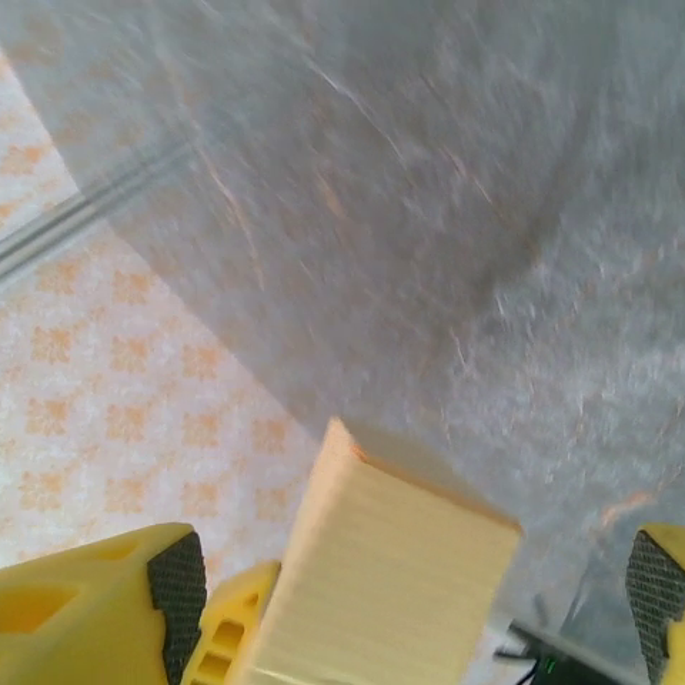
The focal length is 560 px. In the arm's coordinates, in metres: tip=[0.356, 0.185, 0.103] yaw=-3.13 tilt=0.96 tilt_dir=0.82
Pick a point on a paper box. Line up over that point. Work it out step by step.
Paper box: at (378, 571)
Going straight down, the gripper lands at: (683, 252)
Offset right in the picture ≈ -0.004 m
Offset up in the picture ≈ -0.023 m
Picture right, in the arm's axes = (cos(yaw), sin(yaw)) = (cos(-3.13), sin(-3.13)) = (-1.000, -0.012)
Picture up, in the arm's axes = (-sin(yaw), cos(yaw)) = (0.012, -1.000)
Move = offset right × picture right + offset up × picture up = -0.004 × (-1.000, -0.012) + (-0.023) × (0.012, -1.000) = (0.004, 0.023) m
New position = tip + move = (0.356, 0.185) + (0.004, 0.023) = (0.360, 0.208) m
Length of the move = √(0.004² + 0.023²) = 0.023 m
Already lined up (within 0.02 m)? 0.023 ≥ 0.02, so no
